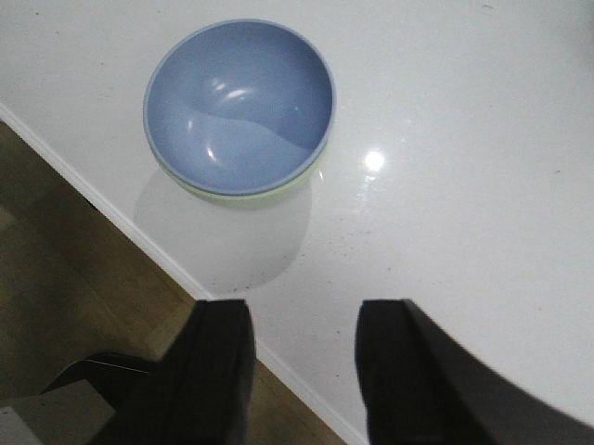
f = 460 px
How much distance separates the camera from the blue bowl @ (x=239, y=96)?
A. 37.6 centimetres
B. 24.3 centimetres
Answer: A. 37.6 centimetres
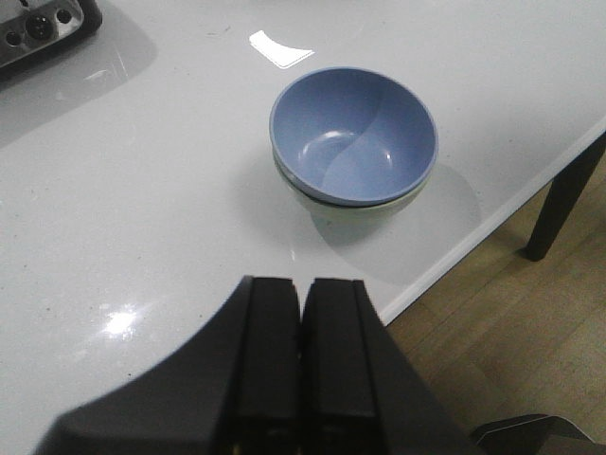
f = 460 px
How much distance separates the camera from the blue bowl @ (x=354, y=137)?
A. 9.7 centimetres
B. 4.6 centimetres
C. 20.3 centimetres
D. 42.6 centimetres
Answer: D. 42.6 centimetres
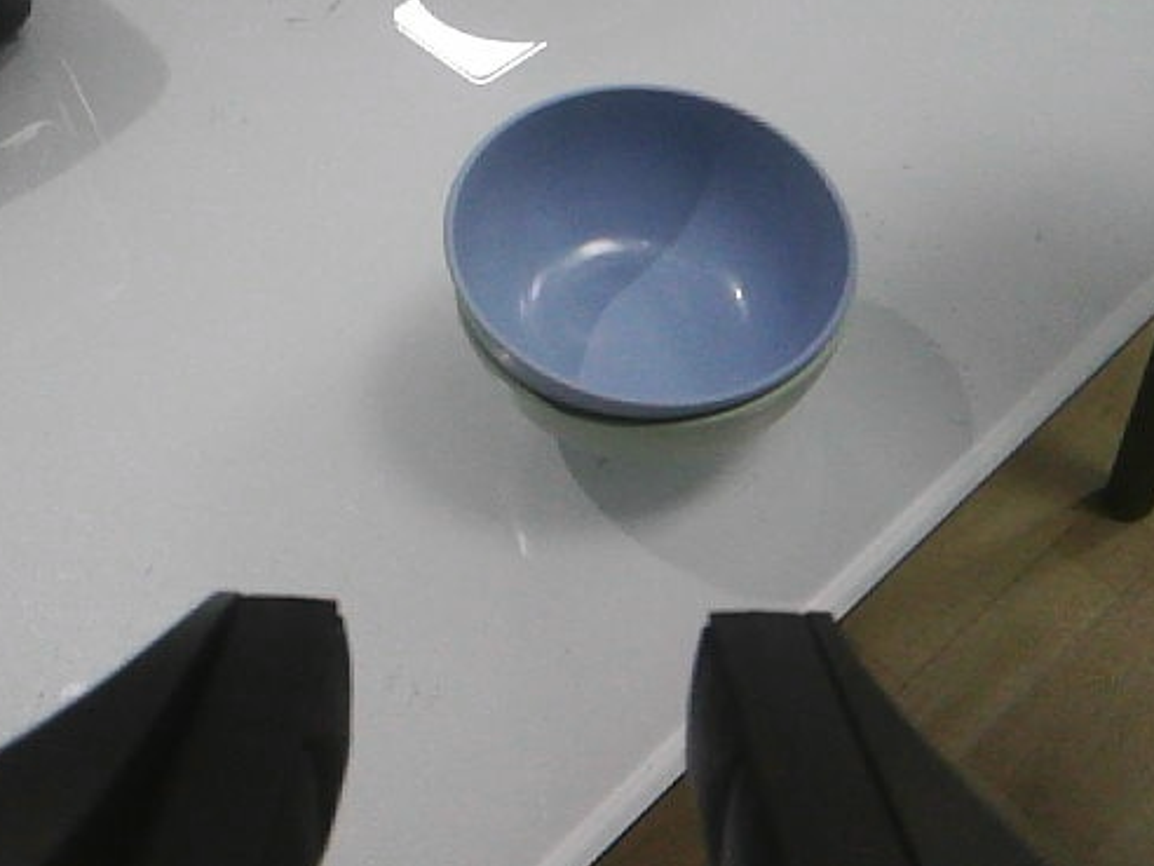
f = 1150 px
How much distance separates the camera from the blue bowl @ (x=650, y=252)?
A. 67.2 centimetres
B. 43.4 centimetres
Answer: B. 43.4 centimetres
